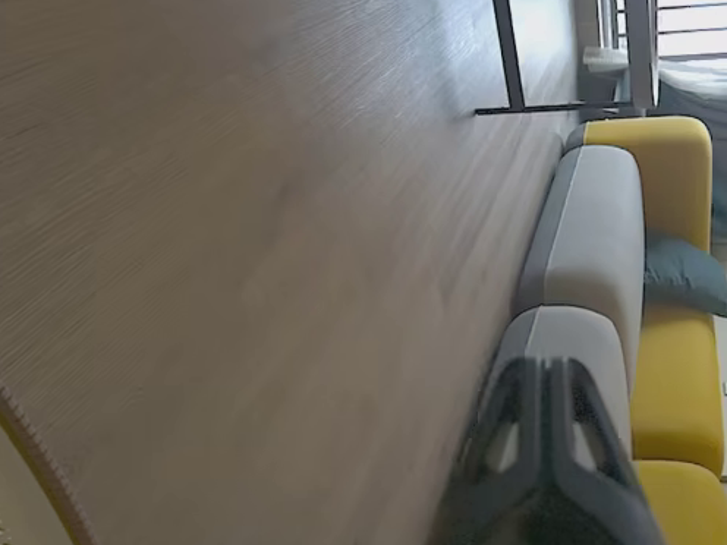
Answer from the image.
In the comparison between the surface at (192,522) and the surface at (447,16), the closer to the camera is the surface at (192,522).
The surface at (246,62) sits 0.93 m from the camera.
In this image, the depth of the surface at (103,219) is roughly 0.73 m.
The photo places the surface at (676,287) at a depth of 2.54 m.
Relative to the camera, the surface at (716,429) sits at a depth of 2.08 m.
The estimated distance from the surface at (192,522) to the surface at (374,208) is 0.59 m.
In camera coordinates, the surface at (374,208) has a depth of 1.23 m.
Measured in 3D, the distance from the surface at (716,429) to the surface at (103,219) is 1.97 m.
